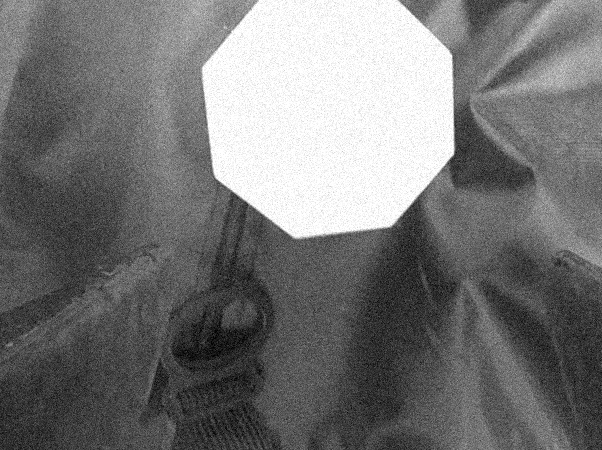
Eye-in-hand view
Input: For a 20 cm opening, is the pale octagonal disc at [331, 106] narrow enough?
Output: Yes
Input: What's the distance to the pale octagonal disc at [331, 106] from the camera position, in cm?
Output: Approximately 16 cm
